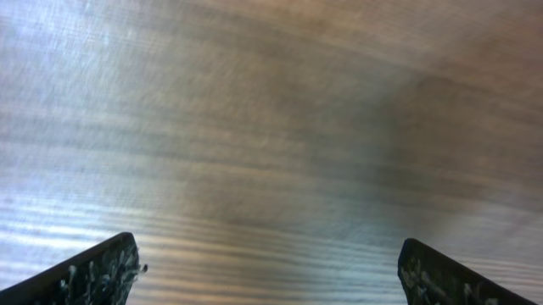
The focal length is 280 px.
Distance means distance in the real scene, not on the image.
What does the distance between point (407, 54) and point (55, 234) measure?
23.3 cm

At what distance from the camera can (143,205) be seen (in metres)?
0.160

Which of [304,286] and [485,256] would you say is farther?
[485,256]

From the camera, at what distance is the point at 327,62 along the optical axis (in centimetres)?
16.1

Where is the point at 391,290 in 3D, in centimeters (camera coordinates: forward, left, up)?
(21.6, -9.4, -10.8)

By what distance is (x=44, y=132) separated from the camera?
0.461 ft

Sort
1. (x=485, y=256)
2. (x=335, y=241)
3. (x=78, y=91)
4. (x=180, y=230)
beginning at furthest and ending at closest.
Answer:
1. (x=485, y=256)
2. (x=335, y=241)
3. (x=180, y=230)
4. (x=78, y=91)

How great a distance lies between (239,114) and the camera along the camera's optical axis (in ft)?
0.519

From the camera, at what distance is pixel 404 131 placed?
0.597ft

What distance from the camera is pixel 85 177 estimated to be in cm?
15.0

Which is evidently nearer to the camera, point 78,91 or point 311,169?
point 78,91

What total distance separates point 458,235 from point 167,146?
0.225 metres

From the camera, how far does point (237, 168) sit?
0.166m

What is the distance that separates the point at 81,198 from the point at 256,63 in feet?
0.405

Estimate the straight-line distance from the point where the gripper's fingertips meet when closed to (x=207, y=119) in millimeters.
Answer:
87

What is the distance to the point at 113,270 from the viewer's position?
8.1cm

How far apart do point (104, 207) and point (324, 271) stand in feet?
0.493

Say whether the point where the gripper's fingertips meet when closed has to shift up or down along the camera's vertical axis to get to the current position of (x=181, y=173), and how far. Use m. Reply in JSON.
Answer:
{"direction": "up", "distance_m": 0.022}

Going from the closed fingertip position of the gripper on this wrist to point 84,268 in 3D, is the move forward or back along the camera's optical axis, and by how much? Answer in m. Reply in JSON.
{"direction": "back", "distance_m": 0.026}

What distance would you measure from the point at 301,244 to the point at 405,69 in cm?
13.3

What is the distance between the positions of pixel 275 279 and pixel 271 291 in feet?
0.033

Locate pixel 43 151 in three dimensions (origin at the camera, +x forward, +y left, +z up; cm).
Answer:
(14.3, 12.0, 0.1)

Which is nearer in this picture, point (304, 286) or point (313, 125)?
point (313, 125)

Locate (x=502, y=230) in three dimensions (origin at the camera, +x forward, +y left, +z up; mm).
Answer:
(223, -189, -63)

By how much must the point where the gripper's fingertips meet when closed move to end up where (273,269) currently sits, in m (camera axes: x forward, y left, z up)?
(0.094, -0.002, -0.047)

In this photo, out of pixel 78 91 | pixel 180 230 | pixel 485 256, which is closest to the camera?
pixel 78 91

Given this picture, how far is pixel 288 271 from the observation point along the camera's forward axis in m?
0.192
